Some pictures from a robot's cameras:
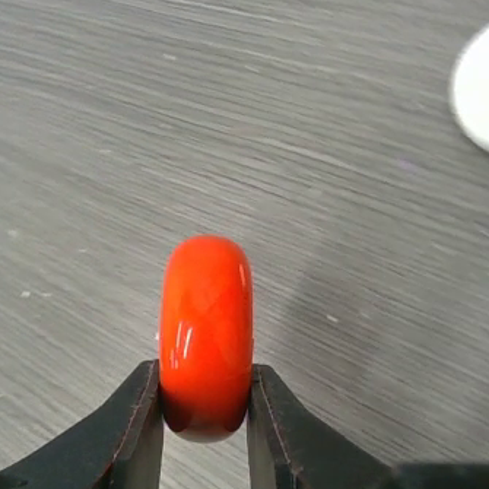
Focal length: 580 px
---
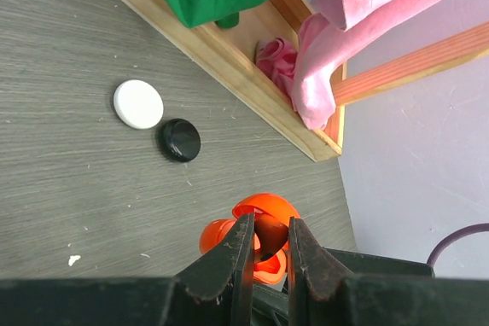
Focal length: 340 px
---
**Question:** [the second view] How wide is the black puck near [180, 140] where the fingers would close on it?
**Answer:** 45 mm

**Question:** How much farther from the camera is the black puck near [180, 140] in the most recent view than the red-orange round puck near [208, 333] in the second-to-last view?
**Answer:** 239 mm

